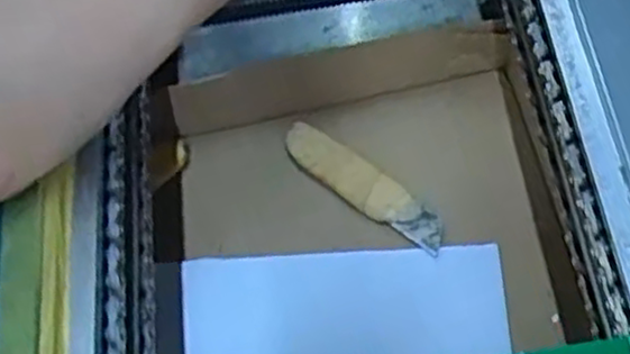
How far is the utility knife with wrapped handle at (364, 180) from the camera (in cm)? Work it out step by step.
Opposite edges: (286, 133), (443, 241)
True size ≈ 9.2 cm
Size in the image = √((443 - 286)² + (241 - 133)²) = 191 px
Focal length ≈ 790 px
Depth = focal length · true size / size in the image = 790 · 9.2 / 191 = 38.1 cm
